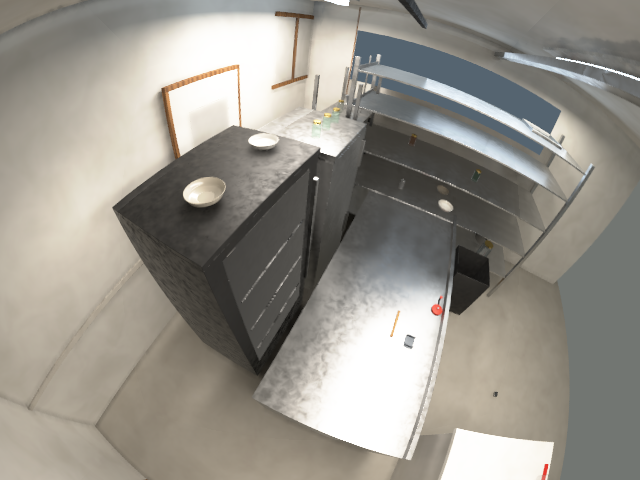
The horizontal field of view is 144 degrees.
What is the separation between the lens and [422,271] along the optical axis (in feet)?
7.280

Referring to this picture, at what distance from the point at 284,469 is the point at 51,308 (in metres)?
2.298

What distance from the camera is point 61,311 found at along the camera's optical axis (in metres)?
1.103

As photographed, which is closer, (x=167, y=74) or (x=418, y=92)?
(x=167, y=74)

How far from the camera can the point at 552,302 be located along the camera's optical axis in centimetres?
310.3

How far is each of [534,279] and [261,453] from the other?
16.030 ft

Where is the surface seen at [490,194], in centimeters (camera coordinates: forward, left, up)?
(240.8, -192.7, 51.4)

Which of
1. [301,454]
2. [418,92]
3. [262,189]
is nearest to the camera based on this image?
[262,189]

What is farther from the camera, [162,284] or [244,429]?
[244,429]

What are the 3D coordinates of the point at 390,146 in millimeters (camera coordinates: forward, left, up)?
(2778, -827, 1096)

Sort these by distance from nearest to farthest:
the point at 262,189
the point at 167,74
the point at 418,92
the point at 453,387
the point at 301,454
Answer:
the point at 262,189
the point at 167,74
the point at 301,454
the point at 453,387
the point at 418,92

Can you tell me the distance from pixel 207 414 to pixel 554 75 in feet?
17.205

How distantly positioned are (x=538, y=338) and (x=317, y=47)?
529.7 centimetres

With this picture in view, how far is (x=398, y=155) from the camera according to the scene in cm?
264.5

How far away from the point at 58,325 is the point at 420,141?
4260 mm

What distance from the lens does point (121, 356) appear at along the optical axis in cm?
179.7

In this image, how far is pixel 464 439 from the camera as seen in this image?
3.866 ft

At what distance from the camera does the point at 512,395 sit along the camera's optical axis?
6.939ft

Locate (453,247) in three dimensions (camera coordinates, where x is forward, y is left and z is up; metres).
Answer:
(2.391, -1.380, -0.078)

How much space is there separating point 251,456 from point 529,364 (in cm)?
359.7

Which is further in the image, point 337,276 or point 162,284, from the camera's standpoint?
point 337,276

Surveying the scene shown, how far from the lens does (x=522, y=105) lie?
2.128 meters

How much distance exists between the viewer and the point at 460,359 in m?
2.482
